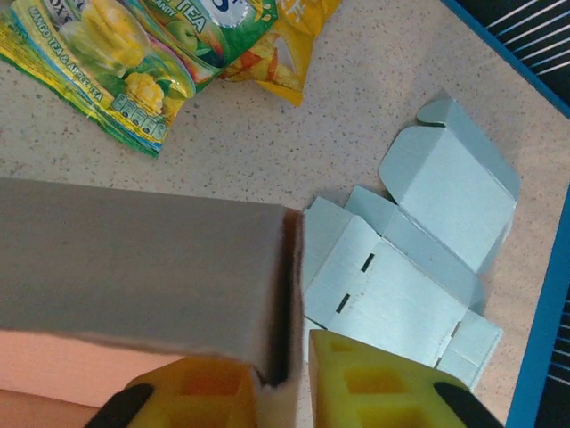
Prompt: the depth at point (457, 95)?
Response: 40.8 centimetres.

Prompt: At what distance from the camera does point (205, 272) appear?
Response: 7.0 centimetres.

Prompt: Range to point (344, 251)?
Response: 31.2 centimetres.

